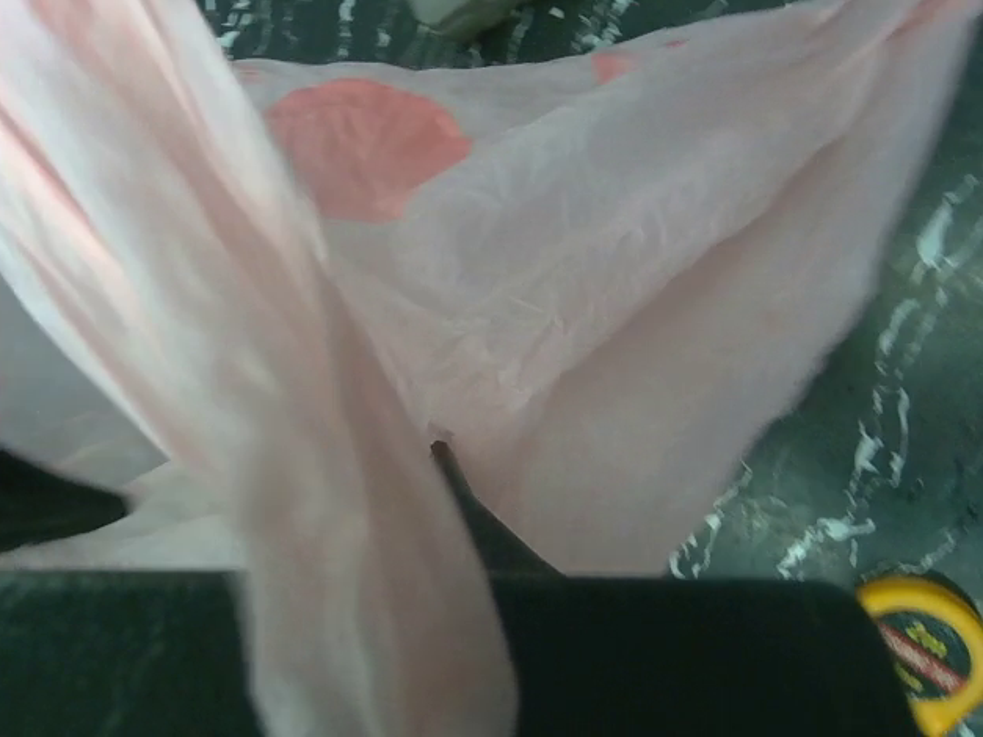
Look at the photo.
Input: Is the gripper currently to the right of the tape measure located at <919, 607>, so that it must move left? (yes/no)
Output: No
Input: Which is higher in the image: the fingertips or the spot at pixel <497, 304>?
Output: The spot at pixel <497, 304>
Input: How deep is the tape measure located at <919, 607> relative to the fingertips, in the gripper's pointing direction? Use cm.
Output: Around 2.3 cm
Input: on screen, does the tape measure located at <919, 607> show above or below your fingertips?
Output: Below
